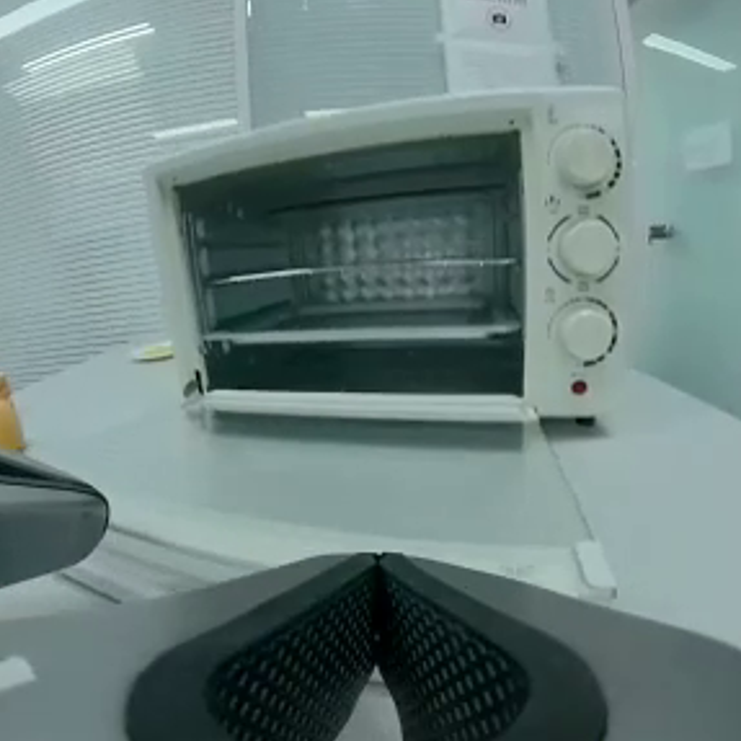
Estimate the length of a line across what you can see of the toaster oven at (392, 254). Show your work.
Physical size: about 25.0 cm
Endpoints: (388, 104), (397, 416)
Apparent size = sqrt((397 - 388)^2 + (416 - 104)^2) = 312 px
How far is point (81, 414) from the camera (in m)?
0.427
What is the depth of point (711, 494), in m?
0.209
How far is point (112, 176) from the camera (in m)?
0.852
